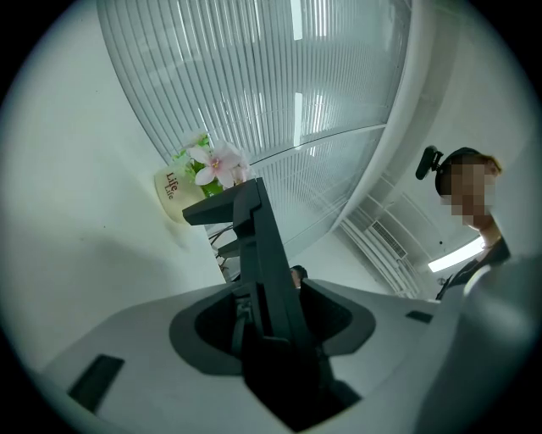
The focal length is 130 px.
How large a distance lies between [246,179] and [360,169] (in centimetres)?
148.8

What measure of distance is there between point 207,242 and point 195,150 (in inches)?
11.12

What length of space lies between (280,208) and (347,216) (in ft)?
7.660

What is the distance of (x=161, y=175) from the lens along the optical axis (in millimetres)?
190

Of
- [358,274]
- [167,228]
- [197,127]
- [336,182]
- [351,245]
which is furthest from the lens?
[351,245]

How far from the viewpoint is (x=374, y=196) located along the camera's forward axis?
82.80 inches

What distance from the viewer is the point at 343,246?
2.512 metres

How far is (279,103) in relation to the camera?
35.5cm

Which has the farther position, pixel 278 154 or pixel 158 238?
pixel 278 154

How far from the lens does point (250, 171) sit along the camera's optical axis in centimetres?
21.7

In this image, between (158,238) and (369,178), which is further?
(369,178)

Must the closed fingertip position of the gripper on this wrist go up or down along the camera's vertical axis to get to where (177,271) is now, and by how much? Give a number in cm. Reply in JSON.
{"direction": "down", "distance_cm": 2.2}

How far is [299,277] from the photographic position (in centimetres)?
99.2

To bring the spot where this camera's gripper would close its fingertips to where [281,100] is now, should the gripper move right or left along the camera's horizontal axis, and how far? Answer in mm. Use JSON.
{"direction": "right", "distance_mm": 34}

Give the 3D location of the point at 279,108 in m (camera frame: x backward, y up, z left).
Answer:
(-0.368, 0.385, -0.034)

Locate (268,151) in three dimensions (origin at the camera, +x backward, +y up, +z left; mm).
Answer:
(-486, 270, 6)

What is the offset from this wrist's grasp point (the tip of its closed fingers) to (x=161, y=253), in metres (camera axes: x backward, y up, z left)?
(-0.025, 0.007, 0.149)

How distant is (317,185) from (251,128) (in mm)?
659

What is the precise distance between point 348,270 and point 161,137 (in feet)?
10.019

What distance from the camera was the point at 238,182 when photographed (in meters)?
0.194

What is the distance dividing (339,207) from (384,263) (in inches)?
60.85

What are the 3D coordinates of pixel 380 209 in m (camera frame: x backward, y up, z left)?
(-2.054, 0.158, -2.185)

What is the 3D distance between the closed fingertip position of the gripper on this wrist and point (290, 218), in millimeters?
941

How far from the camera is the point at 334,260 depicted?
7.741 feet

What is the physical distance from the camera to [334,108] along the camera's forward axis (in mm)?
462

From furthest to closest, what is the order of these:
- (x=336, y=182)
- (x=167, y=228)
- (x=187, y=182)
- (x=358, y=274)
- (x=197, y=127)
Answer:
(x=358, y=274) > (x=336, y=182) > (x=197, y=127) > (x=187, y=182) > (x=167, y=228)

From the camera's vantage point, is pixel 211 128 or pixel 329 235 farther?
pixel 329 235
